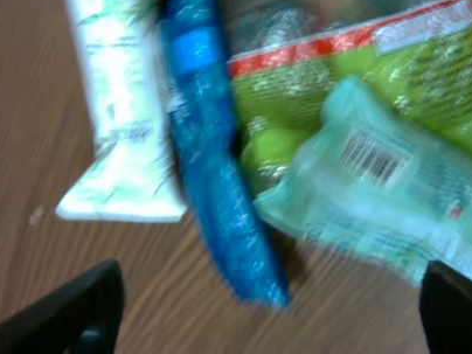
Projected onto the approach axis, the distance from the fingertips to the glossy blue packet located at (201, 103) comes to 11.4 cm.
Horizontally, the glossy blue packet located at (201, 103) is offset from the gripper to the left.
